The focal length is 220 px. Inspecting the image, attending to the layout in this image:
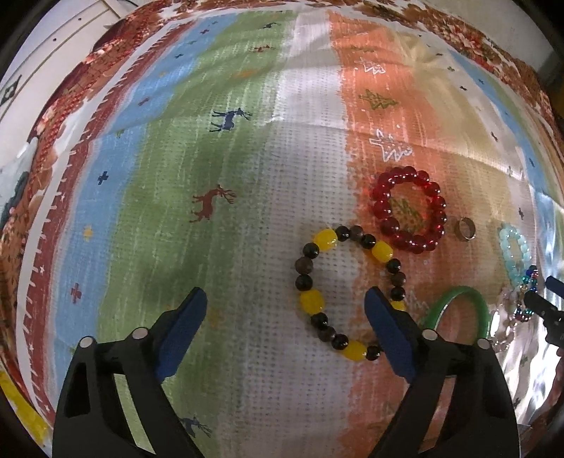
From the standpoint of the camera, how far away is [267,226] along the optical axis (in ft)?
0.46

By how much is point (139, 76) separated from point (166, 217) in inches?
11.08

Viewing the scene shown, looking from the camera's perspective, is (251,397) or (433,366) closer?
(433,366)

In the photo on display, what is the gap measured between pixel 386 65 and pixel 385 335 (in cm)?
31.6

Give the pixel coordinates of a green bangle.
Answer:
[453, 294]

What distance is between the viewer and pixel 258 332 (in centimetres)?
11.7

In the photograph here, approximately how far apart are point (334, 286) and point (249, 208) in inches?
2.95

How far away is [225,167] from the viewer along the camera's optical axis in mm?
153

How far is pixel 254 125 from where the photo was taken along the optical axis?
0.17 metres

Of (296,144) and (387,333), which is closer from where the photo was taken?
(387,333)

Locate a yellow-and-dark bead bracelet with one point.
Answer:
(310, 303)

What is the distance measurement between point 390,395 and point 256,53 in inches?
14.79

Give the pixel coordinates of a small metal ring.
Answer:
[465, 229]

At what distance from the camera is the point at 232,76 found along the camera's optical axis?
0.19 meters

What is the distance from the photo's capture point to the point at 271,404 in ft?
0.33

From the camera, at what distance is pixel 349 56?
0.683ft

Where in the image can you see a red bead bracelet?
(384, 211)

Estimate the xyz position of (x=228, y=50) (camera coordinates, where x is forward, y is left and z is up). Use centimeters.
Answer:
(21.5, 8.0, 25.6)

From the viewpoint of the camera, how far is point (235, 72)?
7.62 inches

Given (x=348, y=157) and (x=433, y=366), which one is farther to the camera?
(x=348, y=157)

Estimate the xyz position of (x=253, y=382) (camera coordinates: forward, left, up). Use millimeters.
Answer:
(106, 19, -89)

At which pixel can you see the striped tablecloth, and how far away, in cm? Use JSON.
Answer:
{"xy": [247, 176], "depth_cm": 15.0}
